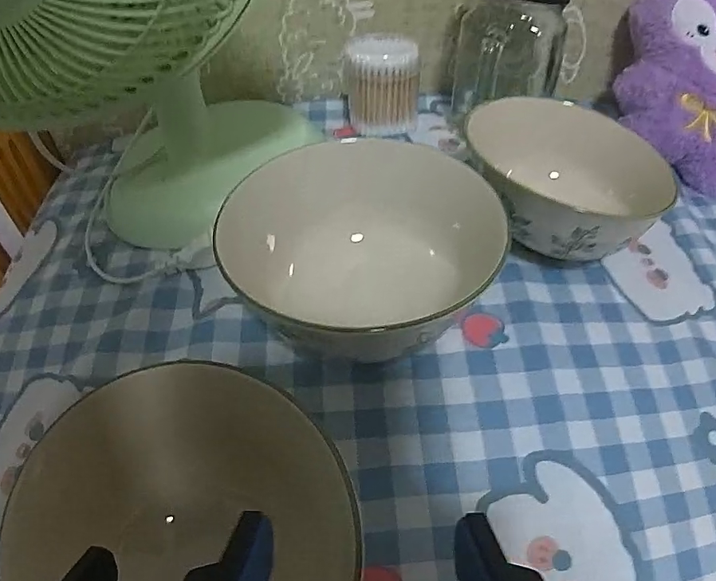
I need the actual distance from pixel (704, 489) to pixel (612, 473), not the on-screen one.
2.2in
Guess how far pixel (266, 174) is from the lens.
9.5in
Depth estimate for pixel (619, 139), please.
11.0in
